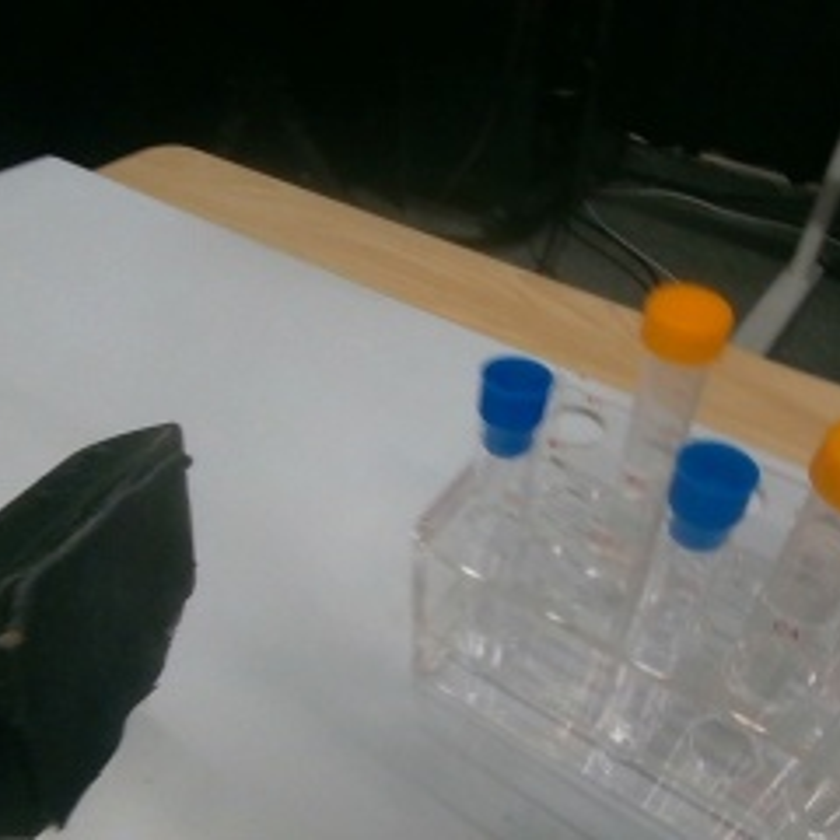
The orange cap seen at <687, 313> has a width of 0.02 metres.
In this image, the depth of the blue cap seen at <516, 376> is roughly 0.17 metres.
The span of the blue cap seen at <516, 376> along its longest direction is 0.02 metres.
The distance between the lens and the orange cap seen at <687, 313> is 0.18 metres.
